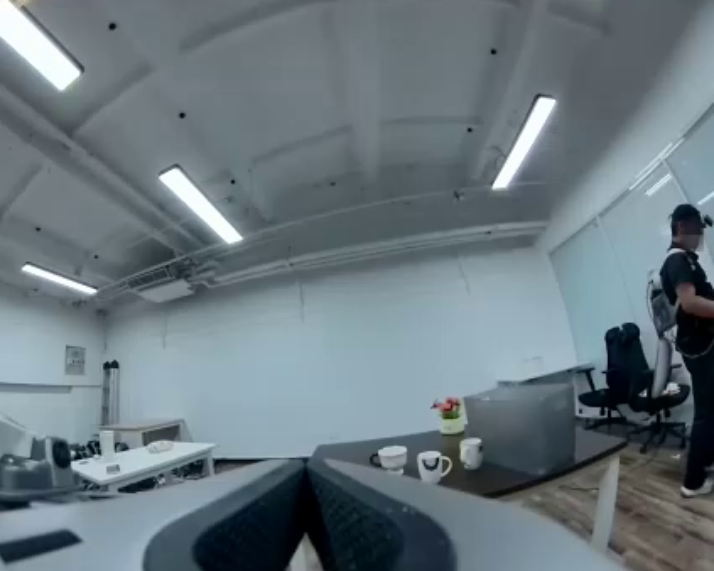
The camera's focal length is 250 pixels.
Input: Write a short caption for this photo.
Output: Gripper's view of a white-walled workroom
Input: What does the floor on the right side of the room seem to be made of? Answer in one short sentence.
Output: It seems to be made of wood or wood-look planks.
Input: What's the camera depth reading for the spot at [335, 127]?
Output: 2.79 meters
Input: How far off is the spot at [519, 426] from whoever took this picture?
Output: 0.66 meters
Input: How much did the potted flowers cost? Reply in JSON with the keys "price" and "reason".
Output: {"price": null, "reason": "The photo doesn't show what the flowers cost."}
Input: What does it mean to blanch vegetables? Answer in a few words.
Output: Boil briefly, then cool in ice water
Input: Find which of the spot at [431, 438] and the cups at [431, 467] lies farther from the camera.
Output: the spot at [431, 438]
